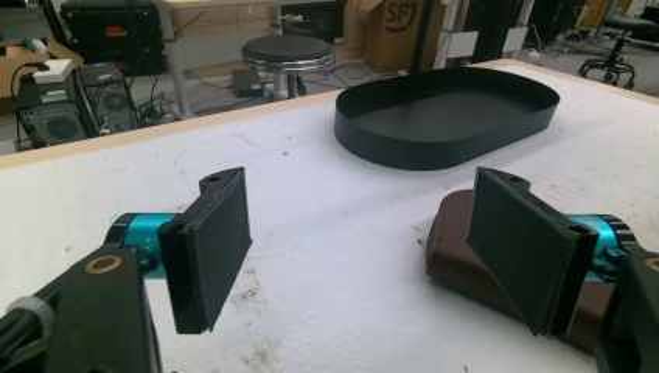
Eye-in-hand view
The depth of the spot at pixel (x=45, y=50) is 190.5cm.
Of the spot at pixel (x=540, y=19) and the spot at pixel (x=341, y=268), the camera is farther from the spot at pixel (x=540, y=19).
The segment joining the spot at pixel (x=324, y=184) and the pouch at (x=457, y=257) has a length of 13.3cm.
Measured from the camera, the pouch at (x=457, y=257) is 18.8cm away.
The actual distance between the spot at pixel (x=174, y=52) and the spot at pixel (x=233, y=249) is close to 176.5cm.
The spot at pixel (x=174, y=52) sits 157.6cm from the camera.
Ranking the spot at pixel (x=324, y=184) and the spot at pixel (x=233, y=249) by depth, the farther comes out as the spot at pixel (x=324, y=184).
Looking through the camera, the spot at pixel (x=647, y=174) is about 31.9cm away.
